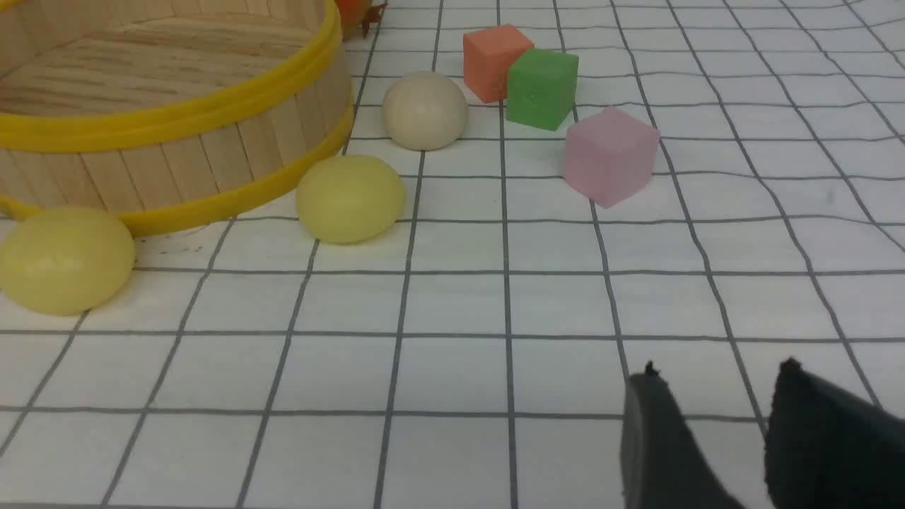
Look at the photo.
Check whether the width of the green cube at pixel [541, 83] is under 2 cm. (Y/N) N
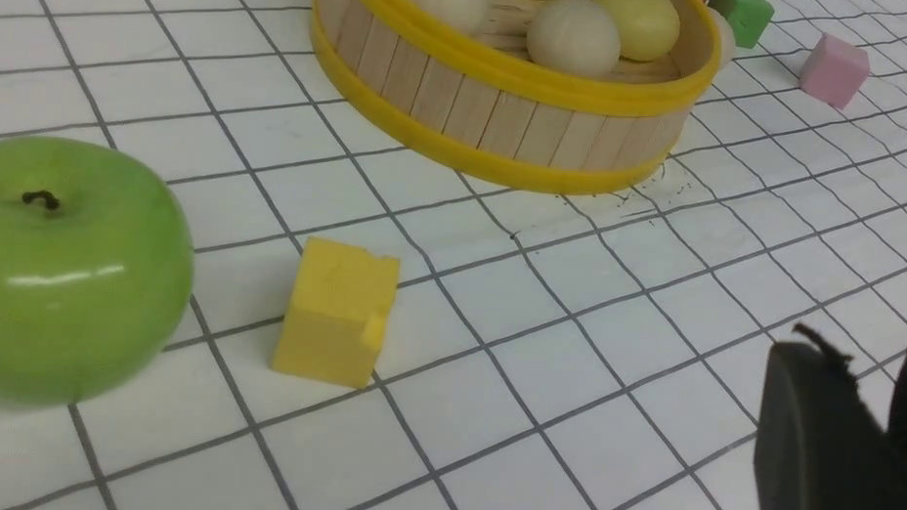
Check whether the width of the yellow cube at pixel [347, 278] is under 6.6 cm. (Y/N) Y
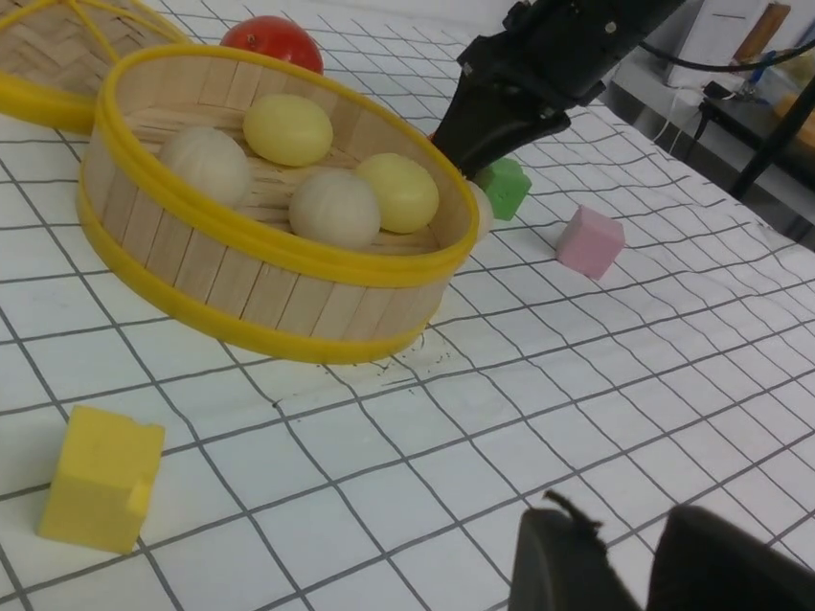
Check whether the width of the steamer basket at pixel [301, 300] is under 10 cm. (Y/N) N
